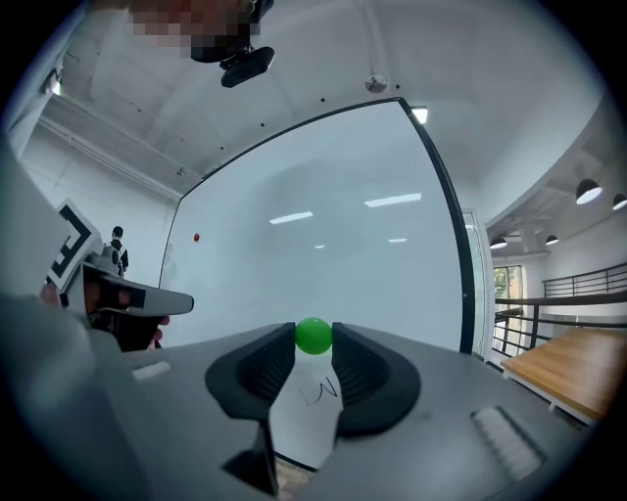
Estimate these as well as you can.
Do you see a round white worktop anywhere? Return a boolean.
False

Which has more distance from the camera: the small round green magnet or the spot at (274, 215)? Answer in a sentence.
Ranking the spot at (274, 215) and the small round green magnet by depth, the farther comes out as the spot at (274, 215).

